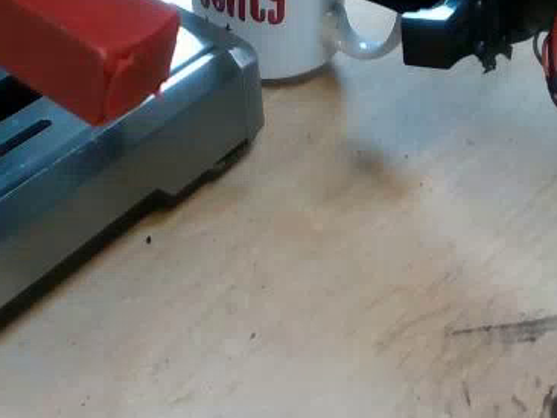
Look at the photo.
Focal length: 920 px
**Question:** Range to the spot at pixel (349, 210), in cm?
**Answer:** 42.7 centimetres

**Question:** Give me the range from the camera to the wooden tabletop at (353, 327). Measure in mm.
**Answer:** 373 millimetres

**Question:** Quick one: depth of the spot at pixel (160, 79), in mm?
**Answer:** 159 millimetres

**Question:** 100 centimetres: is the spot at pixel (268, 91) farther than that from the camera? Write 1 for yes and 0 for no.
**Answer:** 0

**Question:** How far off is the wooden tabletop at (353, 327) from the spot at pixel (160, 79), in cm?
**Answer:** 23.0 centimetres

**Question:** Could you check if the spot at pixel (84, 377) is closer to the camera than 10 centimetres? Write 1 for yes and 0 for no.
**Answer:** 0

